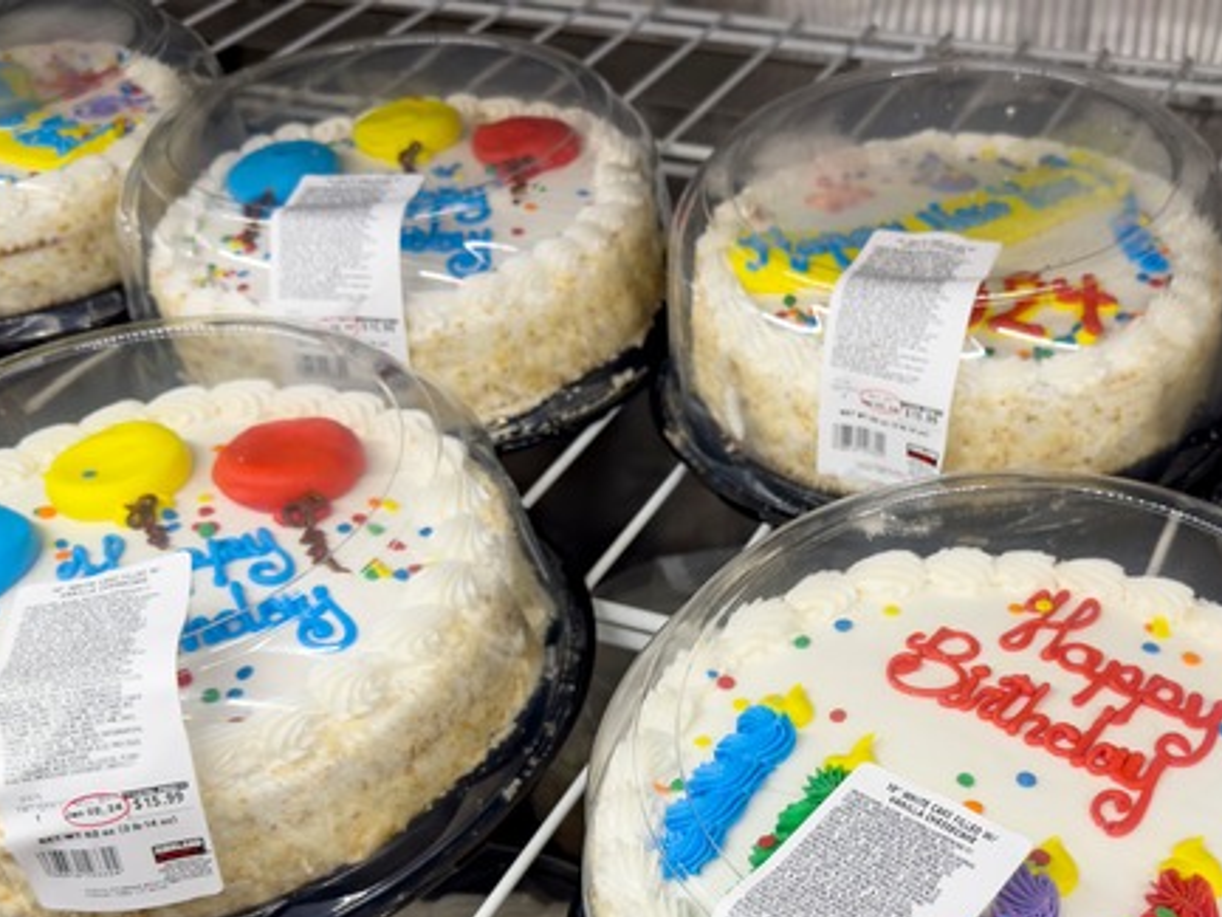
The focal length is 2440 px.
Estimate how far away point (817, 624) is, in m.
0.858
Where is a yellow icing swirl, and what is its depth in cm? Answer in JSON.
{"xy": [117, 469], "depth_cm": 92.4}
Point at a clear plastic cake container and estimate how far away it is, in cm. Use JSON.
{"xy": [1031, 328], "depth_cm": 93.3}
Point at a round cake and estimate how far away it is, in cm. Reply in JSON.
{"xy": [269, 656], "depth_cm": 84.4}
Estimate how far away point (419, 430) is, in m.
0.941
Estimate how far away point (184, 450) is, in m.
0.938
